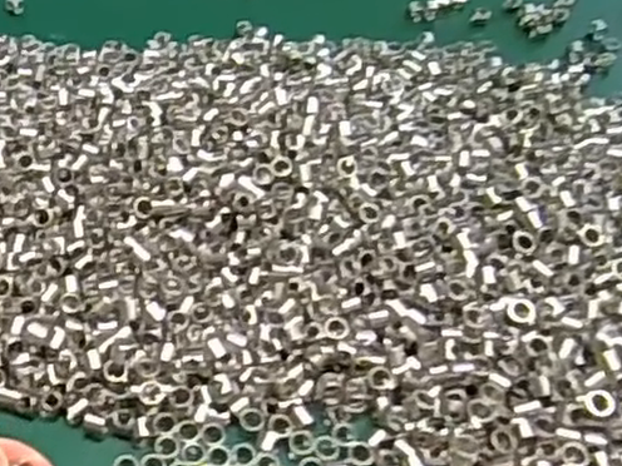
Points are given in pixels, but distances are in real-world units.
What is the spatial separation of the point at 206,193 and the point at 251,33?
0.537ft

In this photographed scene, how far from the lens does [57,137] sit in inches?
17.37

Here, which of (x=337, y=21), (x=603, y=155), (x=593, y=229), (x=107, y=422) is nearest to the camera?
(x=107, y=422)

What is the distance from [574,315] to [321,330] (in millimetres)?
108

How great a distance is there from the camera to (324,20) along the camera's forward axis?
584 mm

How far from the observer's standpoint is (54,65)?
50.0 cm

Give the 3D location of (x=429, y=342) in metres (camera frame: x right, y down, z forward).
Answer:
(0.050, 0.046, 0.401)

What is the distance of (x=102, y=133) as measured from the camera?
17.46 inches

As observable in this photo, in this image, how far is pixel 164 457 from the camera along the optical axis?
0.358m

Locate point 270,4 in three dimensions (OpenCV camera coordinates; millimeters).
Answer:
(-27, -153, 590)

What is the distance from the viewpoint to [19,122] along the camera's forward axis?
450 millimetres

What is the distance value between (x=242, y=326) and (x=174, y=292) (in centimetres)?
3.3

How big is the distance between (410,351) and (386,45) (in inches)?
8.67

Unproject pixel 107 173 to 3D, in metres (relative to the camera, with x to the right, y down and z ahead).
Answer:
(-0.098, -0.029, 0.424)

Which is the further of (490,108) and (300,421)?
(490,108)

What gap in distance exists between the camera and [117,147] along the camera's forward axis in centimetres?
43.5

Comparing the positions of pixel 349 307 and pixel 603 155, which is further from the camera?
pixel 603 155

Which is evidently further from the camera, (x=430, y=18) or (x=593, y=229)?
(x=430, y=18)

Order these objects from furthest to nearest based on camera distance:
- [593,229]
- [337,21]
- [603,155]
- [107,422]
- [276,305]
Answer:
[337,21]
[603,155]
[593,229]
[276,305]
[107,422]

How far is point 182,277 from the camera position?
39.9cm

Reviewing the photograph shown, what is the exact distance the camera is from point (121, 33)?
0.554 m

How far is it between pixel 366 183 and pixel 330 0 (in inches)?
8.07

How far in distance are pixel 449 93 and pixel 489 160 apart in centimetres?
6.7
